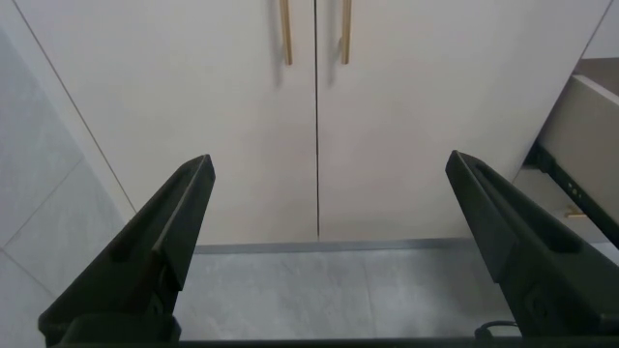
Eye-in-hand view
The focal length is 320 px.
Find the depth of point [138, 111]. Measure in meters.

Roughly 0.507 meters.

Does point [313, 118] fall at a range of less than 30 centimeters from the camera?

No.

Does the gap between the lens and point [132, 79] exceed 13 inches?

Yes.

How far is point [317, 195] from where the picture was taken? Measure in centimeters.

Roughly 64.0 centimeters.

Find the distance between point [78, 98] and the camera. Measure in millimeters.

Roughly 494 millimeters.

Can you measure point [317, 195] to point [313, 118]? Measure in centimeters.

Roughly 18.3 centimeters.

